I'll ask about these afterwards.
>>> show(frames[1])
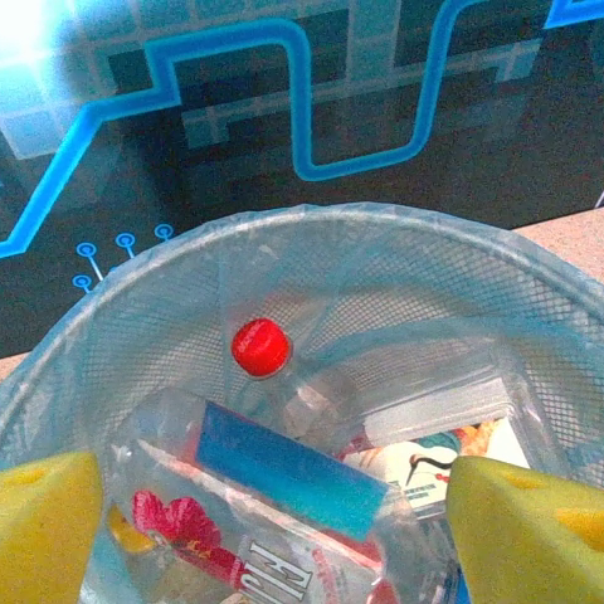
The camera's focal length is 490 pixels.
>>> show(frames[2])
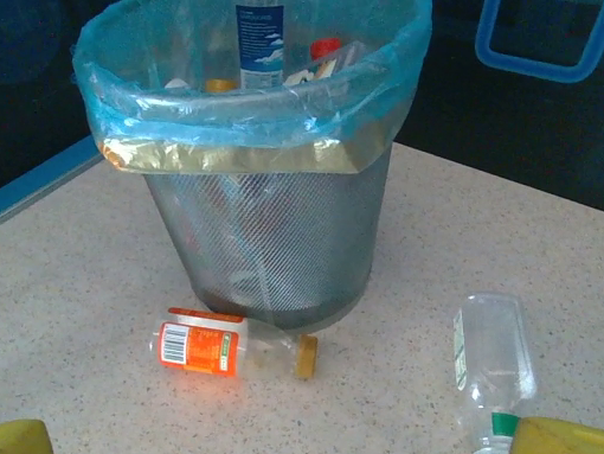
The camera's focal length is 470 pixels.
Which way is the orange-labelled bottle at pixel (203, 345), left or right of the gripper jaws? left
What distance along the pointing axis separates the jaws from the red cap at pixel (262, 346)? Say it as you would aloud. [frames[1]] sixteen centimetres
